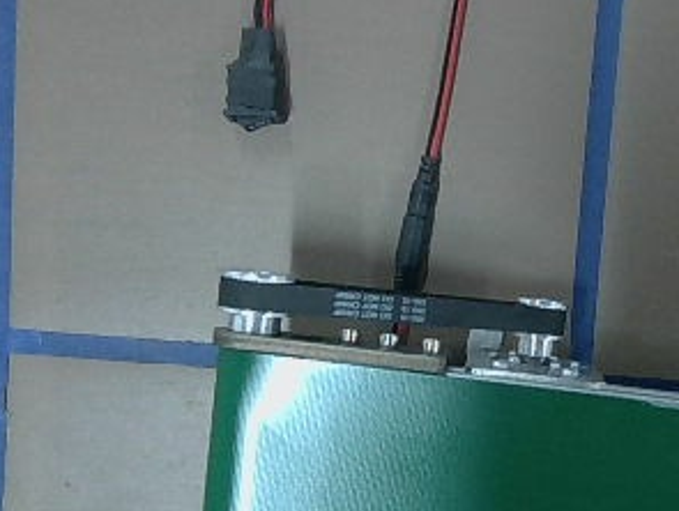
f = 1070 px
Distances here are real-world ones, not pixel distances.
Straight-line distance, the point at (247, 123) to the point at (26, 148): 0.092 meters.
From the camera's viewpoint, the farther of the point at (102, 390) and the point at (597, 420) is the point at (102, 390).
The straight-line distance between the point at (475, 196) and the point at (362, 194) is 0.045 meters.
Measured from the camera, the point at (362, 194) is 0.434 meters away.
The point at (475, 196) lies at roughly 0.427 meters from the camera.
